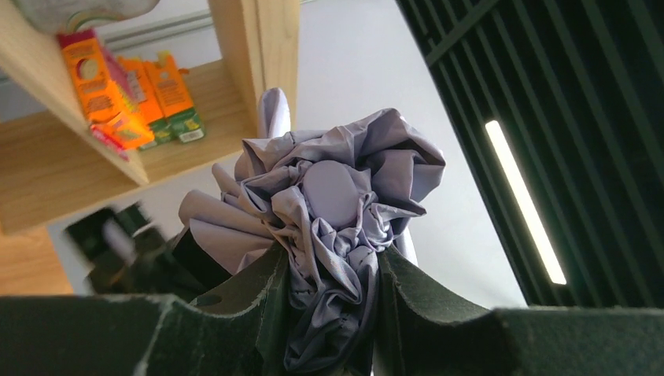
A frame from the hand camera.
Prompt: Work out how far the spot at (31, 184) is from the camera's viewpoint. In inches, please.
Response: 21.7 in.

Prompt: between the spot at (573, 208) and the spot at (488, 256) which is further from camera
Response: The spot at (573, 208).

Prompt: What's the camera's distance to the spot at (352, 248), in inches?
Response: 4.0 in.

Prompt: The spot at (352, 248) to the spot at (175, 340), how far, in inches?
Response: 2.8 in.

Prompt: How far away does the spot at (175, 340) sit from the point where this was shot, in inches?
Response: 1.3 in.

